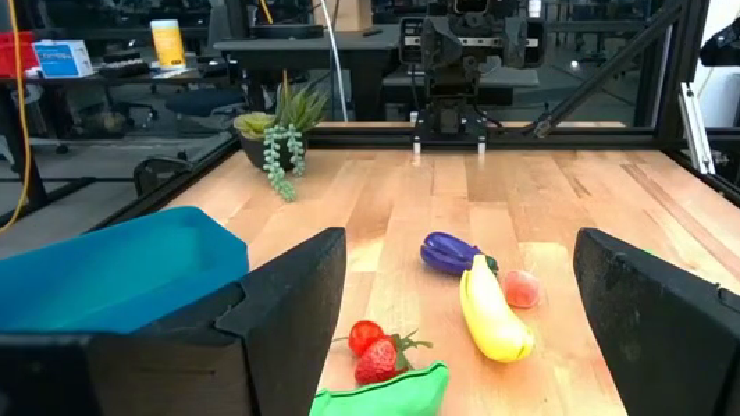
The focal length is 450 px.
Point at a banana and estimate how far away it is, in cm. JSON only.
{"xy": [500, 333], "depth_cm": 29.5}
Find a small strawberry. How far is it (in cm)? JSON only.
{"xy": [383, 362], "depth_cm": 28.4}
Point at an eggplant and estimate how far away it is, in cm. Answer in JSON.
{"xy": [448, 255], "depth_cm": 40.5}
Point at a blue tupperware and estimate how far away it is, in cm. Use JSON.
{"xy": [110, 278], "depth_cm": 37.4}
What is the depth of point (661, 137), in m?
0.723
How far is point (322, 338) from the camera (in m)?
0.088
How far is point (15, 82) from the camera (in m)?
1.937
